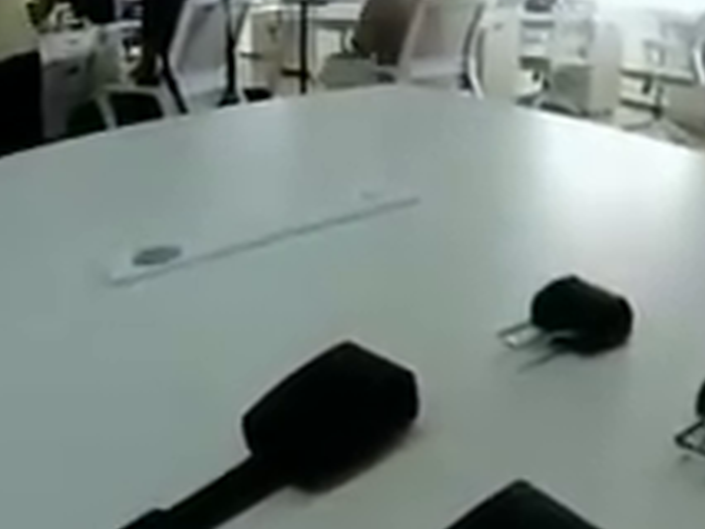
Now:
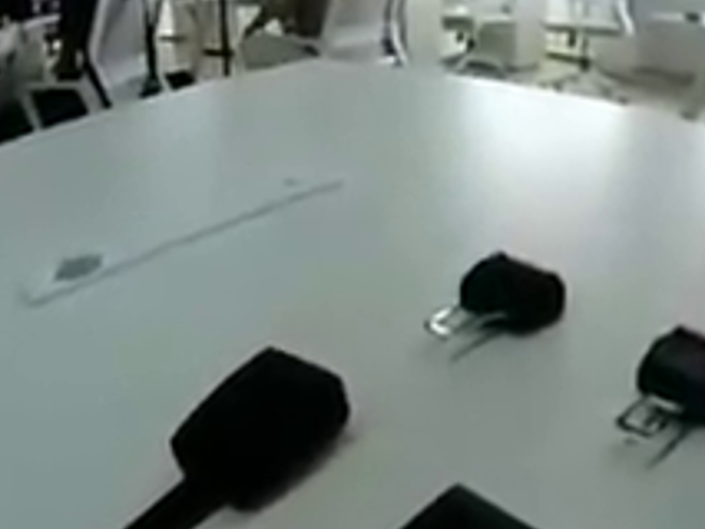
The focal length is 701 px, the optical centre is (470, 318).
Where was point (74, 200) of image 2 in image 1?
[153, 194]
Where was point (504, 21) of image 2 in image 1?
[580, 64]
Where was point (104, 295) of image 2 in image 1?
[180, 284]
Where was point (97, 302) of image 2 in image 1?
[173, 290]
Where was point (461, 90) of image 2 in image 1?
[538, 124]
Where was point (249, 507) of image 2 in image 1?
[314, 488]
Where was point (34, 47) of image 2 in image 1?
[113, 51]
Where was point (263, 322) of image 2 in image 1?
[338, 320]
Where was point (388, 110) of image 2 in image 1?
[465, 137]
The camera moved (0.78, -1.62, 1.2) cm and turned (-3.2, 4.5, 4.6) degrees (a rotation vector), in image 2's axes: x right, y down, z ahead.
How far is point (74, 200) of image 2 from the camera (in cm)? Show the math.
Same point in image 1: (153, 194)
Lens distortion: too large to triangulate
Estimated depth ≈ 58.3 cm
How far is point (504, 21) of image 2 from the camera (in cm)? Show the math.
Same point in image 1: (580, 64)
Lens distortion: too large to triangulate
Estimated depth ≈ 348.5 cm
